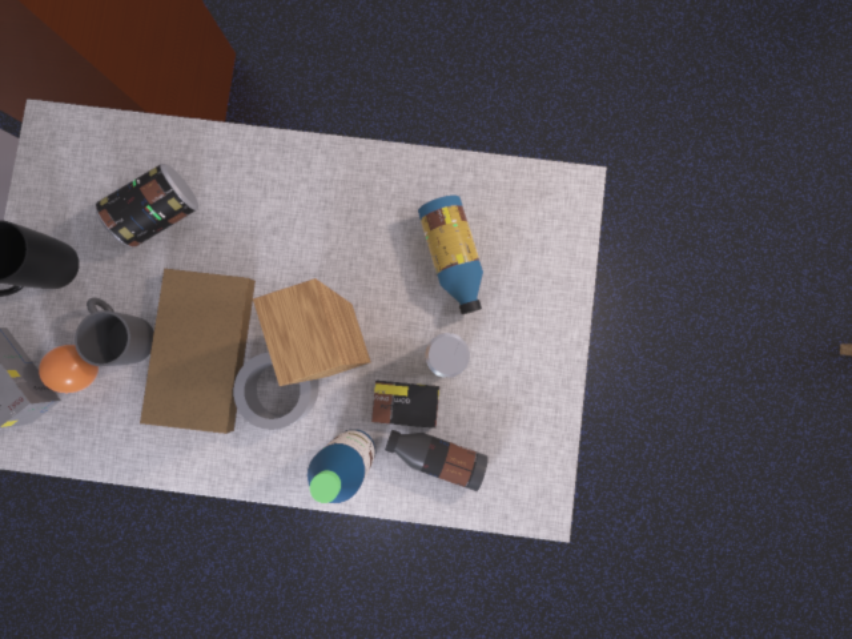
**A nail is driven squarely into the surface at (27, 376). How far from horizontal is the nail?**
0 degrees

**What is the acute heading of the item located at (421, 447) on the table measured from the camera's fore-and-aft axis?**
66 degrees

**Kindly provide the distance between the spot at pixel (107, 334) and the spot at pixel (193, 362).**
0.144 metres

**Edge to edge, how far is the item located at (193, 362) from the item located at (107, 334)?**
0.010 metres

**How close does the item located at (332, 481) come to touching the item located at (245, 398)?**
0.052 metres

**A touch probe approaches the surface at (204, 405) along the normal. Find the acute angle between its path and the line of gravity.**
0 degrees

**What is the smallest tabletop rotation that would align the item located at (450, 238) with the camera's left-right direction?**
73 degrees

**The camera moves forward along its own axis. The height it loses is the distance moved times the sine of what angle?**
86 degrees

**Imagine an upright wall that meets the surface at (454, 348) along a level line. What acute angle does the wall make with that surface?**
89 degrees

